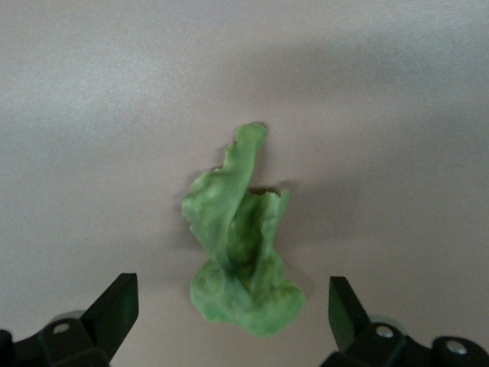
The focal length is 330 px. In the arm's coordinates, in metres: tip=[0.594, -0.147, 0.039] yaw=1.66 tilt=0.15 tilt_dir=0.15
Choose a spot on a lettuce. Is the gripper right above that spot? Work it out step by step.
Lettuce: at (239, 241)
Where the gripper would land: (235, 270)
Offset right in the picture ~ 0.002 m
Offset up in the picture ~ 0.016 m
Picture right, in the arm's axes = (cos(yaw), sin(yaw)) = (cos(1.66), sin(1.66)) = (-0.089, 0.996)
Picture up, in the arm's axes = (-sin(yaw), cos(yaw)) = (-0.996, -0.089)
Move = offset right * picture right + offset up * picture up = 0.002 * (-0.089, 0.996) + 0.016 * (-0.996, -0.089) = (-0.016, 0.001) m
Target = tip + move = (0.594, -0.147) + (-0.016, 0.001) = (0.578, -0.146) m
Length of the move = sqrt((-0.016)**2 + 0.001**2) = 0.016 m
Lined up (within 0.02 m)? 0.016 < 0.02, so yes
